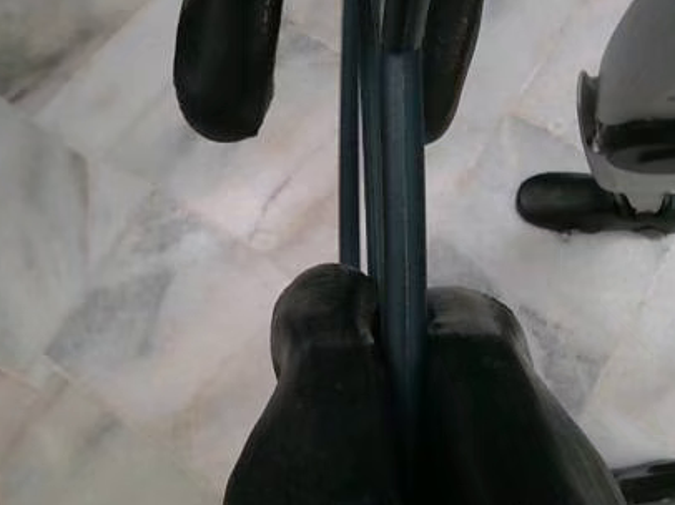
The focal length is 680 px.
Query: depth of point (511, 371)
(Unit: cm)
Result: 6.8 cm
Query: What distance separates point (624, 329) from the camera? (Unit: cm)
Result: 74.4 cm
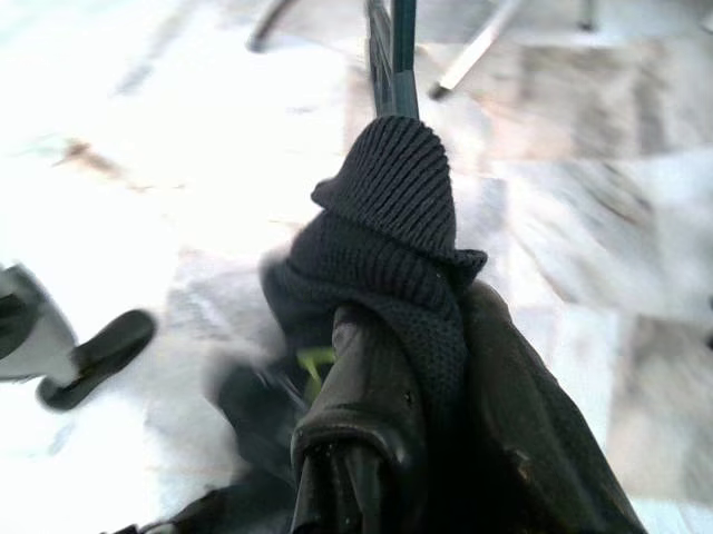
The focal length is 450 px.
Query: depth of point (146, 446)
(Unit: cm)
Result: 67.4 cm
Query: What distance separates point (580, 165) from the camera? (Unit: cm)
Result: 93.8 cm
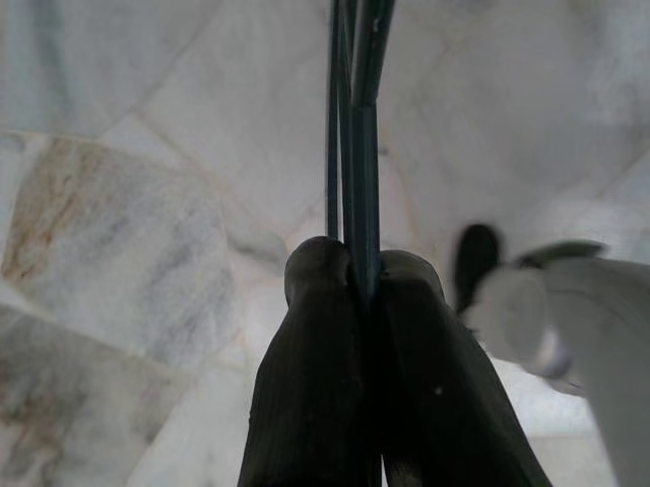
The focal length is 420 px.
Query: depth of point (250, 58)
(Unit: cm)
Result: 63.4 cm
Query: What distance separates point (458, 241) from the camera? (Unit: cm)
Result: 62.7 cm
